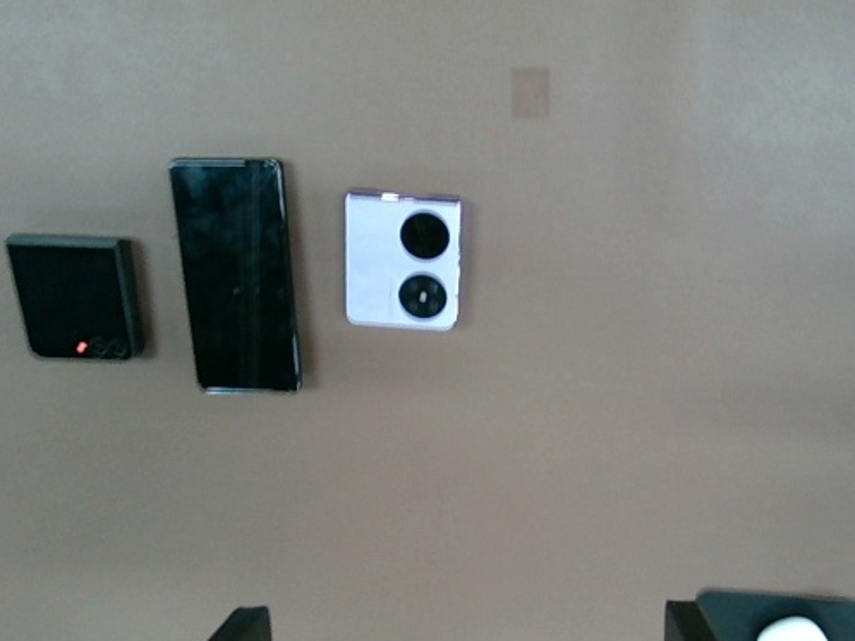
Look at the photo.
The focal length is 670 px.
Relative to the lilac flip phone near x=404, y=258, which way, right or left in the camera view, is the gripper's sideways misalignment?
Right

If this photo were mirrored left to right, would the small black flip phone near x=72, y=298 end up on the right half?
Yes

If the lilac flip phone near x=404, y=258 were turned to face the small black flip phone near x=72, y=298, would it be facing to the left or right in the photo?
Left

